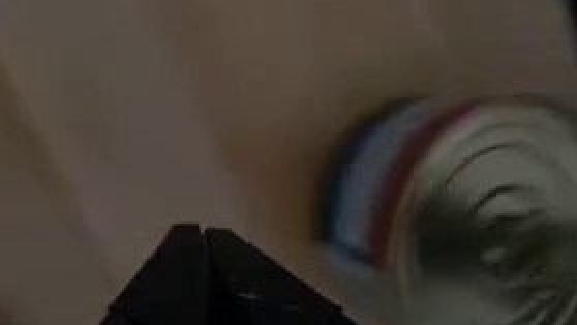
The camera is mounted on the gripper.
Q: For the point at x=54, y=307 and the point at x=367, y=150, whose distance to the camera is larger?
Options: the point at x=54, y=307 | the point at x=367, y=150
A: the point at x=367, y=150
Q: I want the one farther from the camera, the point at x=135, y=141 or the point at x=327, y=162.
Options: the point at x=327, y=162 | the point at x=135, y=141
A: the point at x=327, y=162
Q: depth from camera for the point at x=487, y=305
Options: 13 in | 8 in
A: 8 in
